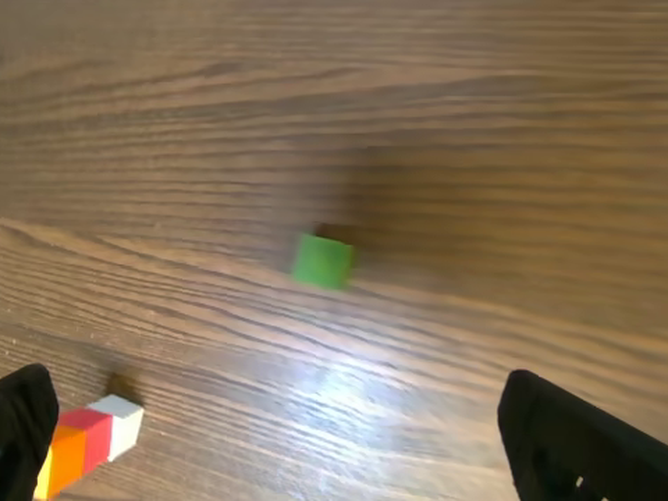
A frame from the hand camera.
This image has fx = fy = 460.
Prompt: A tool is carried from the small green cube at (x=323, y=260) straight over to the orange cube at (x=68, y=448). Does it head left or right in the picture?
Response: left

Prompt: Of the small green cube at (x=323, y=260) and the orange cube at (x=68, y=448), how many sit further left in the photo than the orange cube at (x=68, y=448): one or none?
Response: none

